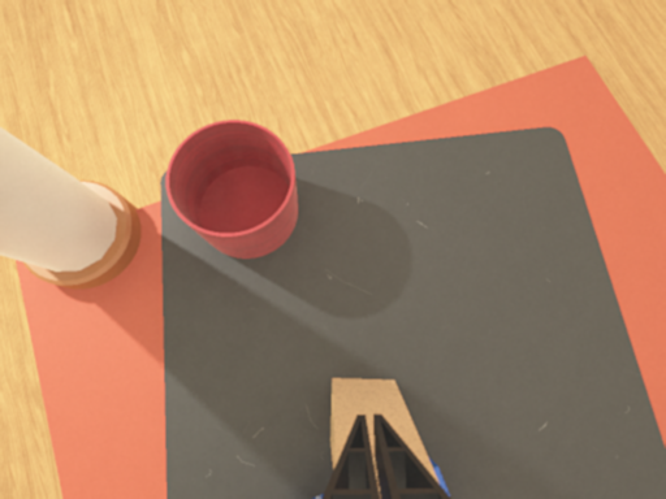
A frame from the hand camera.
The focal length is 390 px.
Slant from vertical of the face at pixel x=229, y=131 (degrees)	1
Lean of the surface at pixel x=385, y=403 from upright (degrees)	19
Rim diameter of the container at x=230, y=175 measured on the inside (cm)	8.6
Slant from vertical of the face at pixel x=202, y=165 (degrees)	2
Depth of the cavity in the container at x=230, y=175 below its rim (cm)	6.6
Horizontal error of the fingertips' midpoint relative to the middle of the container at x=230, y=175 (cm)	17.6
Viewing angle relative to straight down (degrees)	15
